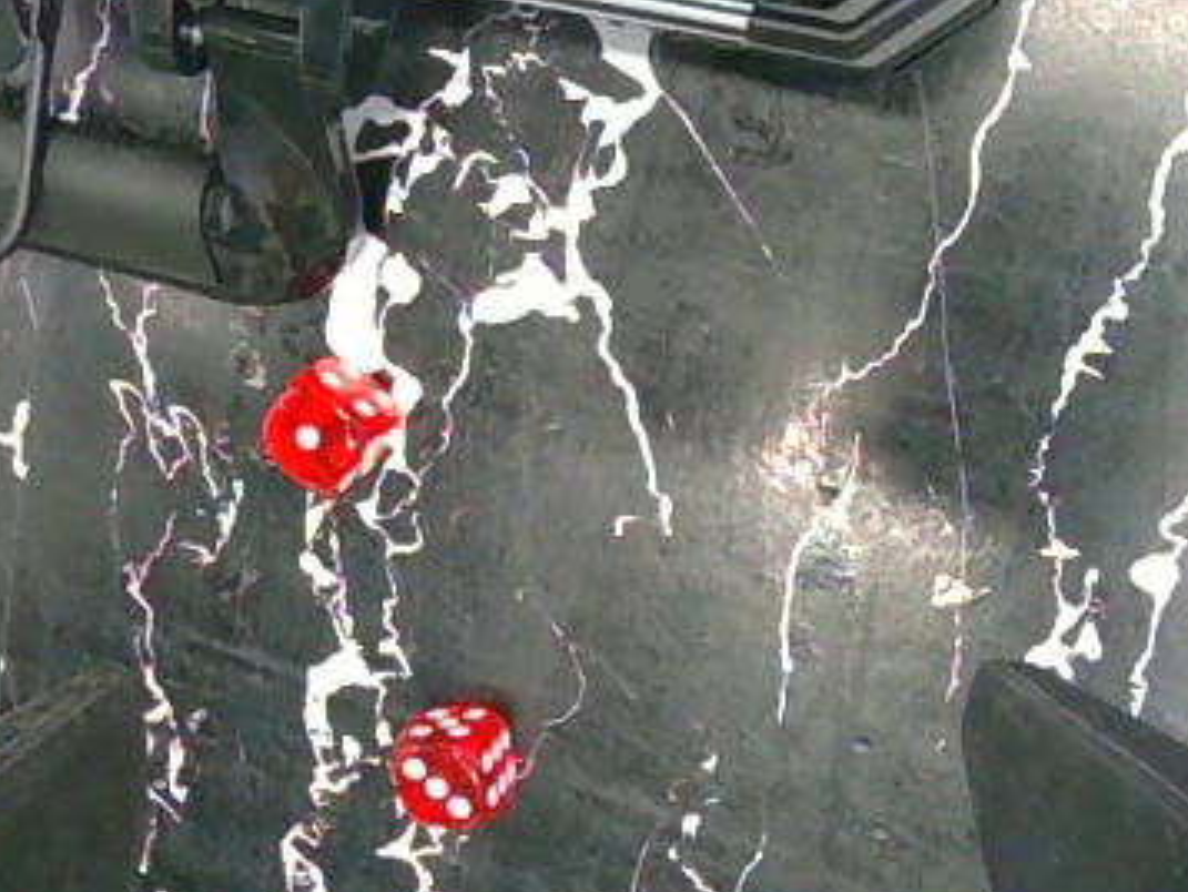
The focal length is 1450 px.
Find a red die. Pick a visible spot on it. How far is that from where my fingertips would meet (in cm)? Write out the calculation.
Where the fingertips would meet: at (501, 676), depth ≈ 14.9 cm
Red die: at (334, 414), depth ≈ 25.0 cm
Forward = object depth - fingertip depth = 25.0 - 14.9 = 10.1 cm
Right of the fingertips ≈ -3.4 cm
Down from the fingertips ≈ -3.3 cm
Total distance = √(forward² + right² + down²) = √(10.1² + (-3.4)² + (-3.3)²) = 11.2 cm
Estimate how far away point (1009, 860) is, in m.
0.135
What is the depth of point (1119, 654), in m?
0.233
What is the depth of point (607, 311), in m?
0.244
